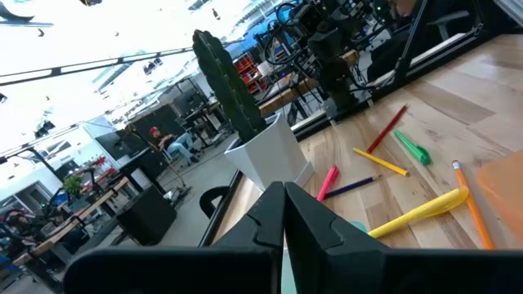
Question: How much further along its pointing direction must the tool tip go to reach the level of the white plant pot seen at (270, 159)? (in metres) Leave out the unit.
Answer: 0.387

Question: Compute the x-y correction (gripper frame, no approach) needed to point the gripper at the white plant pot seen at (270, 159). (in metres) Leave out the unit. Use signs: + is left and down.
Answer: (-0.002, 0.142)

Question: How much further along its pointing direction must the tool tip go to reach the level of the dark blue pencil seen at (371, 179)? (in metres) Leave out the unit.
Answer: 0.282

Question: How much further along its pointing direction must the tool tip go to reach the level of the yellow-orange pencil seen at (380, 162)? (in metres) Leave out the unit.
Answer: 0.313

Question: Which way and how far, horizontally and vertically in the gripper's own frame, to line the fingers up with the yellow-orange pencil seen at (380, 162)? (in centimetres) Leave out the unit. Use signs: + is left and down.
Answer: (-18.5, 11.6)

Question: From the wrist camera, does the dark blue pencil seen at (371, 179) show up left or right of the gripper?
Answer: right

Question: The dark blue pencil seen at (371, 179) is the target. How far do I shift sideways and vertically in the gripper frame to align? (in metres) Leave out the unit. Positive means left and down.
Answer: (-0.160, 0.132)

